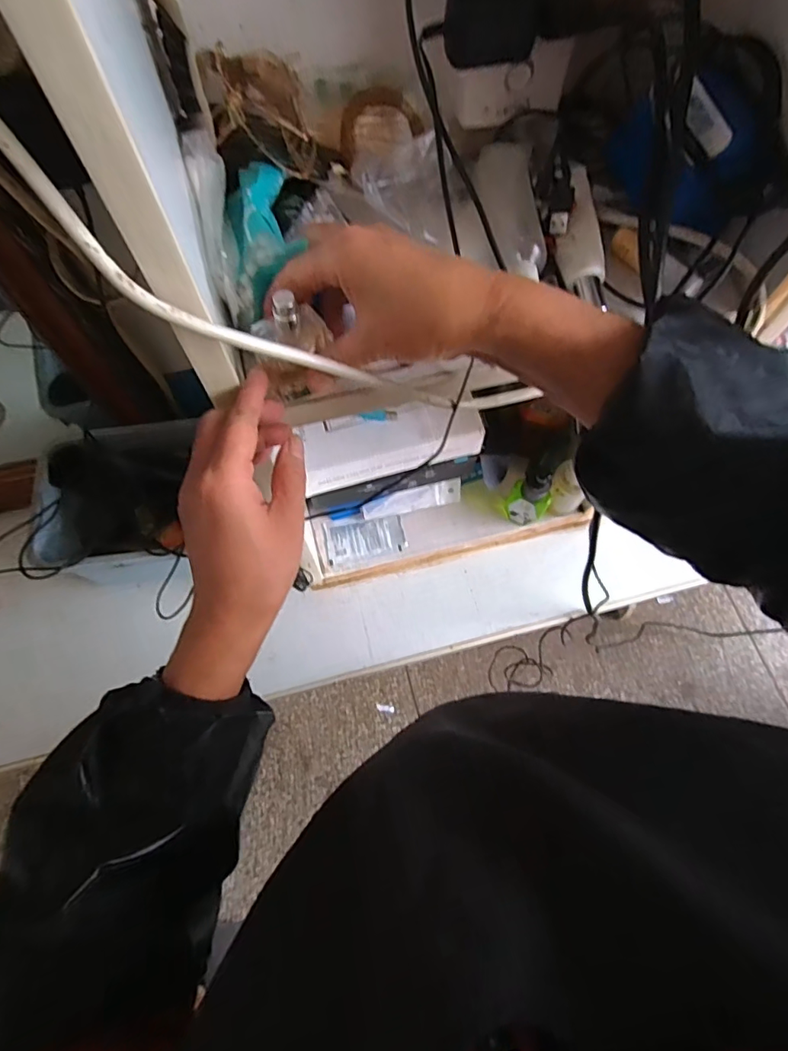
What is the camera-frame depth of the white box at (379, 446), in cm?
55.4
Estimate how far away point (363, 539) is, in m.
0.66
